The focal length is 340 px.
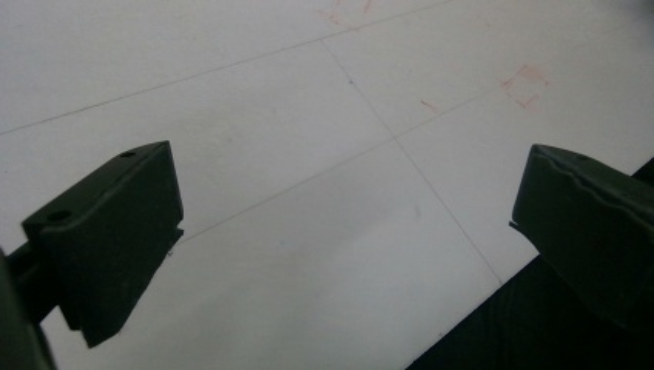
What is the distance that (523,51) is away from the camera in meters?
0.286

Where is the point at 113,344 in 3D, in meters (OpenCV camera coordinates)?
(-0.090, 0.067, 0.140)

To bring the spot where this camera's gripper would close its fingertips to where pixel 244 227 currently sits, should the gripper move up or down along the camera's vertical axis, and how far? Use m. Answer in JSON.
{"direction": "down", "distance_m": 0.026}

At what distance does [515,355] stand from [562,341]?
3.0 centimetres

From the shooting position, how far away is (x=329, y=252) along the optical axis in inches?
6.97

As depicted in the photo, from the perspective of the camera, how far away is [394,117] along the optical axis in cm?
22.5

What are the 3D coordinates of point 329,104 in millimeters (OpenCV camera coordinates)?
(1, -53, 219)

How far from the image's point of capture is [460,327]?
6.89 inches

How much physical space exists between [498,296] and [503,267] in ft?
0.060

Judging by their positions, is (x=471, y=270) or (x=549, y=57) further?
(x=549, y=57)

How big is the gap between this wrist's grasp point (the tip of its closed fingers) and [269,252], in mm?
81

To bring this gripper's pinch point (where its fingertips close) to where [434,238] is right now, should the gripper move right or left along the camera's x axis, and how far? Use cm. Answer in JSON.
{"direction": "right", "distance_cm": 5.7}

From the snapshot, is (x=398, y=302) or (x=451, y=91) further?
(x=451, y=91)

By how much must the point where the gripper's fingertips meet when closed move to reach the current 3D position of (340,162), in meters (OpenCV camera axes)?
(0.003, -0.009, 0.094)

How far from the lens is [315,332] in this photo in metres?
0.159

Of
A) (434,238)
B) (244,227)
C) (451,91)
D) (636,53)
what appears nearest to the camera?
(244,227)

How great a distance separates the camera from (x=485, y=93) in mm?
254

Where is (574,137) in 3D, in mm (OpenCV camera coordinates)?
(190, -36, 255)

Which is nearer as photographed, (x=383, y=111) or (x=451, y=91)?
(x=383, y=111)

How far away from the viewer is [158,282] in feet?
0.503

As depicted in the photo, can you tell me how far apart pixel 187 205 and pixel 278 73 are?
0.105 meters

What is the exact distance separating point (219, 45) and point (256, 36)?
0.027m

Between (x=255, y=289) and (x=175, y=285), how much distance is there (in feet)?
0.120

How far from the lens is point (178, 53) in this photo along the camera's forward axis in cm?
21.0

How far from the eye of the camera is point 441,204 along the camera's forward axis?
0.672 feet

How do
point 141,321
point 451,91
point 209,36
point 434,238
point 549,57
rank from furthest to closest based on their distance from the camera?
point 549,57 → point 451,91 → point 209,36 → point 434,238 → point 141,321

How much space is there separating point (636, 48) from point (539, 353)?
0.328 m
